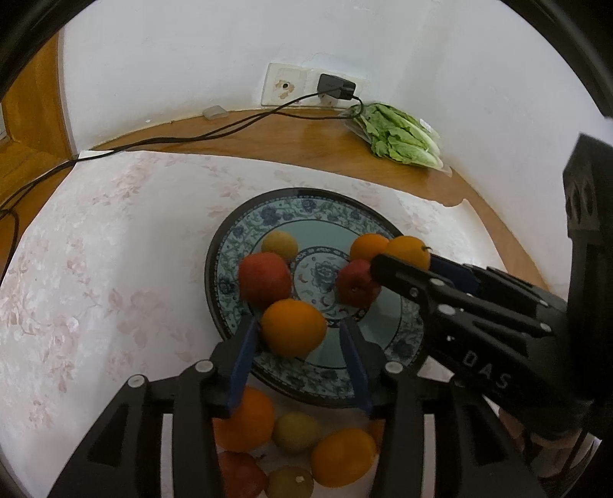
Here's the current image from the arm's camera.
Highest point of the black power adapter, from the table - 9.2 centimeters
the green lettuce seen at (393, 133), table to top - 7.1 centimeters
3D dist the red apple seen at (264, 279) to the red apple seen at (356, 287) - 5.9 centimeters
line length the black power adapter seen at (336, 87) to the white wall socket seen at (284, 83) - 9.8 centimeters
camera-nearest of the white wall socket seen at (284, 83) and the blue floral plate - the blue floral plate
